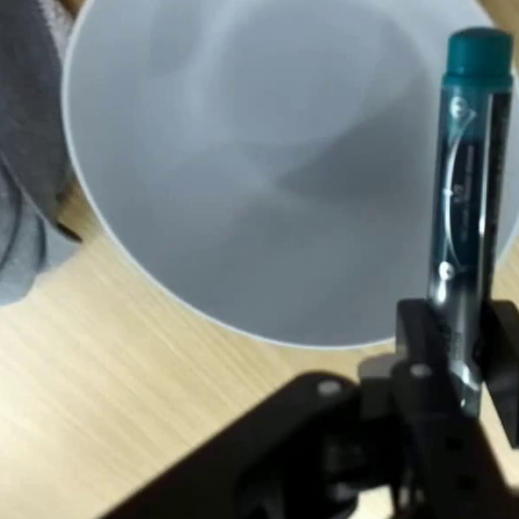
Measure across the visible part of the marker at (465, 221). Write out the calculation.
Physical span: about 1.4 cm
Edges: (433, 219), (497, 224)
Apparent span = sqrt((497 - 433)^2 + (224 - 219)^2) = 64 px
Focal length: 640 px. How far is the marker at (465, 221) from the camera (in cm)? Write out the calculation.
Depth = focal length * physical span / apparent span = 640 * 1.4 / 64 = 14.0 cm
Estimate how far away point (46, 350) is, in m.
0.412
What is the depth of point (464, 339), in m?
0.156
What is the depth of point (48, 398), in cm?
43.8
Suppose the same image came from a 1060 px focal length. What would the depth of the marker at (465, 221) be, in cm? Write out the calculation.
Depth = focal length * physical span / apparent span = 1060 * 1.4 / 64 = 23.2 cm
